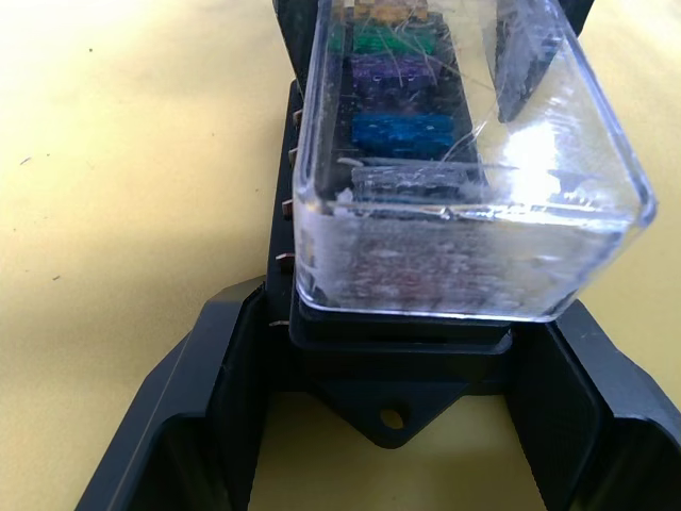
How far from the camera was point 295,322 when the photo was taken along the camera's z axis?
71 mm

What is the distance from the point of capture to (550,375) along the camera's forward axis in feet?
0.223

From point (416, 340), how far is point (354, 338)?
0.40 inches

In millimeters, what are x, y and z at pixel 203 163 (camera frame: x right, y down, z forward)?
(-40, -27, 124)

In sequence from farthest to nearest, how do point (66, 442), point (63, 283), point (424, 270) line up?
point (63, 283)
point (66, 442)
point (424, 270)

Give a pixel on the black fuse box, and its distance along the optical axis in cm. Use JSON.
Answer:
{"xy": [397, 396], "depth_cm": 7.6}

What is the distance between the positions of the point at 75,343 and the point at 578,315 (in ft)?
0.332

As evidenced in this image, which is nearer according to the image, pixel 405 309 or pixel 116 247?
pixel 405 309

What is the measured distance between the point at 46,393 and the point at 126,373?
1.5 centimetres

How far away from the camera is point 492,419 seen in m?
0.085

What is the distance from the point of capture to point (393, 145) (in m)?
0.068

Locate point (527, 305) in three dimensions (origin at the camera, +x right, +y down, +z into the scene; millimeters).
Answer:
(28, 8, 62)

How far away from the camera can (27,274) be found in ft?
0.333

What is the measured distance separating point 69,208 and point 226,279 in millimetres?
52

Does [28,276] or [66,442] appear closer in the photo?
[66,442]

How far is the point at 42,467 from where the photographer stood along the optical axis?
7.6cm

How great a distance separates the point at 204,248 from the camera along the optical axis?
0.106 metres

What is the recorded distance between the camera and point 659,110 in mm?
152
